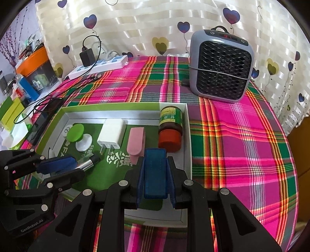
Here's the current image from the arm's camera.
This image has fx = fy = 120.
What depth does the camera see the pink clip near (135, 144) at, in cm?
13.5 centimeters.

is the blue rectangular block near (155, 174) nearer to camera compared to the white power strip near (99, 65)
Yes.

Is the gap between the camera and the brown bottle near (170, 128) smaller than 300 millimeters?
Yes.

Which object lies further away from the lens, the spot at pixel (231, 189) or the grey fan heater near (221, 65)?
The grey fan heater near (221, 65).

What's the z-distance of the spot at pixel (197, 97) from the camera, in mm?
209 millimeters.

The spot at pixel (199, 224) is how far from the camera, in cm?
4.2 centimeters.

